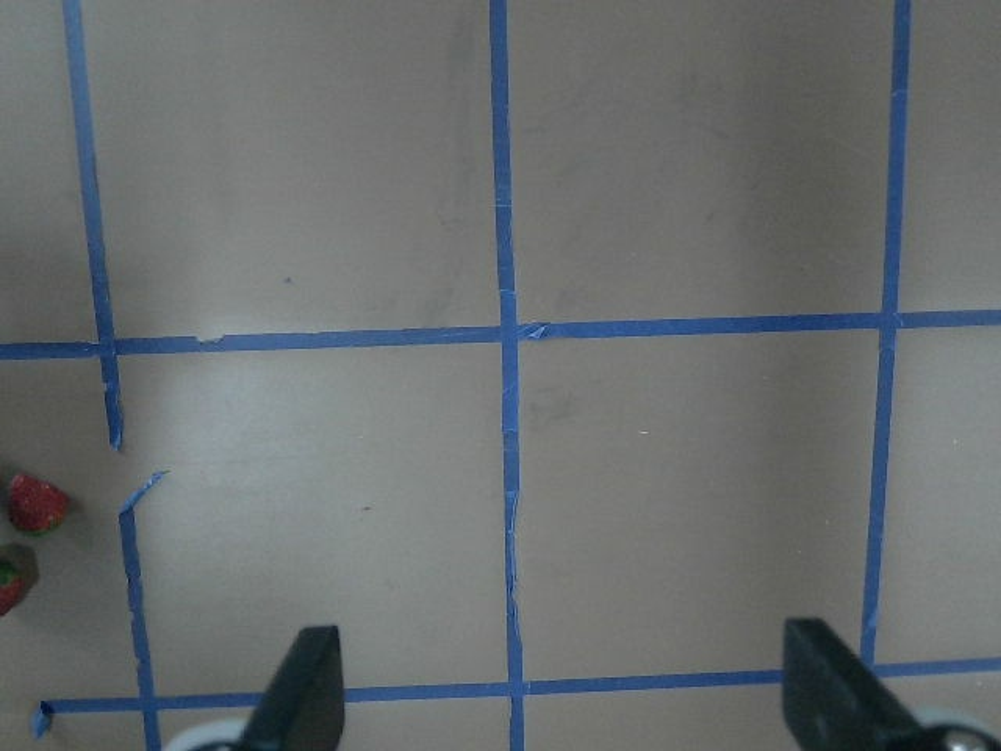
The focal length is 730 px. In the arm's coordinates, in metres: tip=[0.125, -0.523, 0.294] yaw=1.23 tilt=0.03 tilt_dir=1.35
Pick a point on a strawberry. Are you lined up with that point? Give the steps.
Strawberry: pixel (36, 504)
Spot straight below the gripper: (511, 424)
Error right in the image ≈ -0.281 m
Error up in the image ≈ -0.035 m
Image right, in the arm's axes = (cos(yaw), sin(yaw)) = (cos(1.23), sin(1.23)) = (0.334, 0.942)
Image up, in the arm's axes = (-sin(yaw), cos(yaw)) = (-0.942, 0.334)
Move = error right * image right + error up * image up = -0.281 * (0.334, 0.942) + (-0.035) * (-0.942, 0.334) = (-0.061, -0.276) m
Goal = tip + move = (0.125, -0.523) + (-0.061, -0.276) = (0.064, -0.799) m
Distance to move = sqrt((-0.061)^2 + (-0.276)^2) = 0.283 m
Lined up (within 0.02 m)? 0.283 >= 0.02, so no
